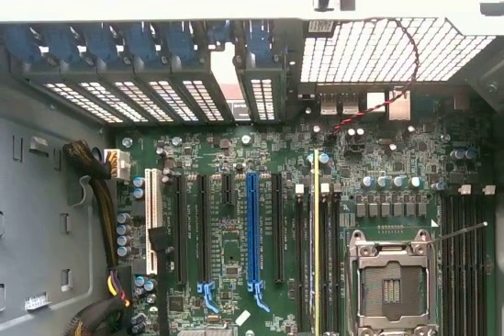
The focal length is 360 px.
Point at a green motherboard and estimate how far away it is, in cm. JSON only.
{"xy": [397, 176], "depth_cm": 30.3}
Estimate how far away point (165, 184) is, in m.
0.30
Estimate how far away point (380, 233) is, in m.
0.31
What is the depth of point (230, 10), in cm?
15.8
